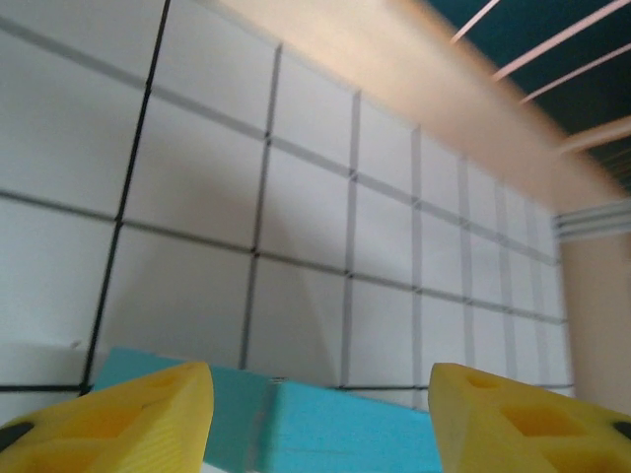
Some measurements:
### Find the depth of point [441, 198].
Approximately 48.2 centimetres.

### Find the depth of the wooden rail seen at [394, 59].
Approximately 36.8 centimetres.

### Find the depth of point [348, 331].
Approximately 35.0 centimetres.

